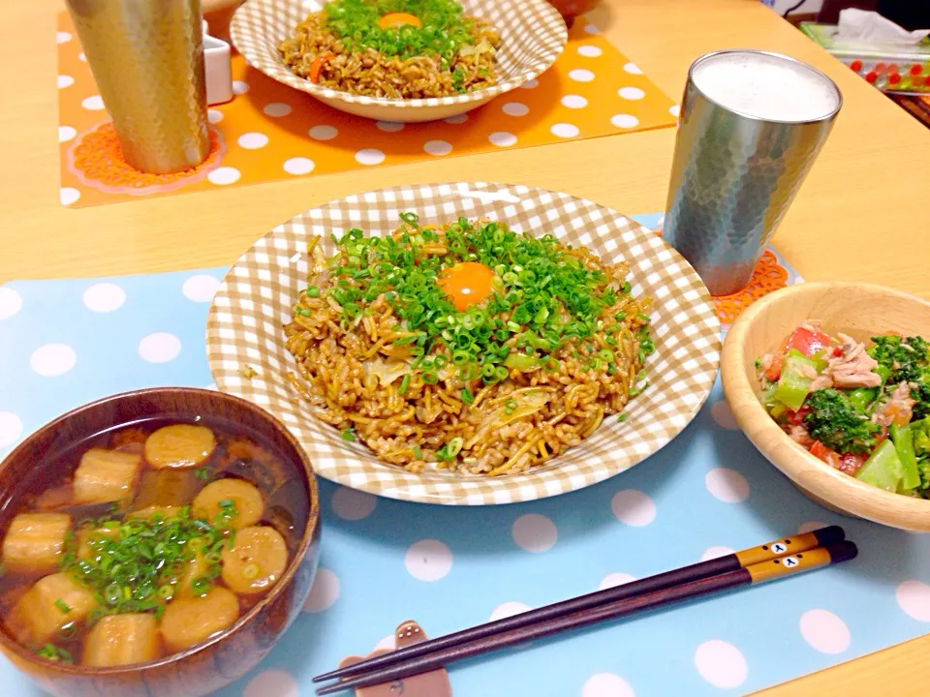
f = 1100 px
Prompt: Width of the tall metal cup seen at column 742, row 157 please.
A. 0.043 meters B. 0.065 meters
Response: B

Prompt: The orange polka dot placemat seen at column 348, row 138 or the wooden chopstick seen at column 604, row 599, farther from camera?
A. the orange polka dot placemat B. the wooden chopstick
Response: A

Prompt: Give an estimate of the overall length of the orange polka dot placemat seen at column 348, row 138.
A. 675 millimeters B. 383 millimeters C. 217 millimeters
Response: B

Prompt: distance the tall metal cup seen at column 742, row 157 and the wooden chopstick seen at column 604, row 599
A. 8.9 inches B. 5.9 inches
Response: A

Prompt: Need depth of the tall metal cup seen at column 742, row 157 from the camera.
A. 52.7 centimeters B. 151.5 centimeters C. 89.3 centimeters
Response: A

